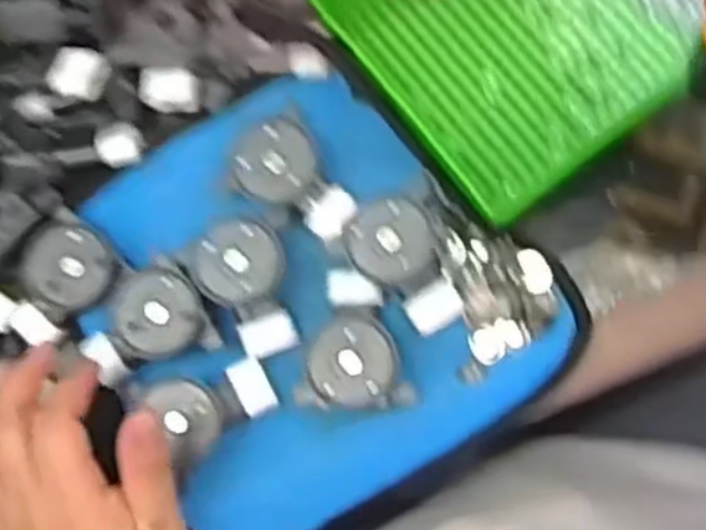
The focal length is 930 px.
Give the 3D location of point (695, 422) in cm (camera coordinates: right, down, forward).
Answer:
(23.8, 10.9, 64.8)

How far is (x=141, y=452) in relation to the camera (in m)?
0.390

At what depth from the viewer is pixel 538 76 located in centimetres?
45.1

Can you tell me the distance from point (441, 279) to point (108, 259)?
0.530 ft

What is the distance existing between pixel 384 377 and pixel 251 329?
7.0cm

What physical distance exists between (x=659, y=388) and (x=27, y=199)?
44.3 centimetres

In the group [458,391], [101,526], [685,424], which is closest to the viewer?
[101,526]

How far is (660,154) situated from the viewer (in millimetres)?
445

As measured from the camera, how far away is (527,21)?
455 mm

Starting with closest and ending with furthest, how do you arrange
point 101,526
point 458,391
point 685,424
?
point 101,526
point 458,391
point 685,424

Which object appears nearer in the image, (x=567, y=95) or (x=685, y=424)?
(x=567, y=95)

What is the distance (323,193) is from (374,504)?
0.790 ft

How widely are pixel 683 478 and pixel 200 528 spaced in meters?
0.259

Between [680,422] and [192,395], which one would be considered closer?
[192,395]

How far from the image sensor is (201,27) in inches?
18.09

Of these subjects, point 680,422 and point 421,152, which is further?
point 680,422

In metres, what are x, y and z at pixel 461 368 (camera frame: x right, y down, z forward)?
(0.051, 0.048, 0.434)

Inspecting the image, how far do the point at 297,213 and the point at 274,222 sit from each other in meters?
0.012

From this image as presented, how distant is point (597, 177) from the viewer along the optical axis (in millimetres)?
449

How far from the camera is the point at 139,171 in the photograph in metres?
0.481

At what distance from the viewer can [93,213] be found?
1.551ft

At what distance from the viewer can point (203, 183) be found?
0.474 m

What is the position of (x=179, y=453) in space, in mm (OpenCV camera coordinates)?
(-81, 88, 434)
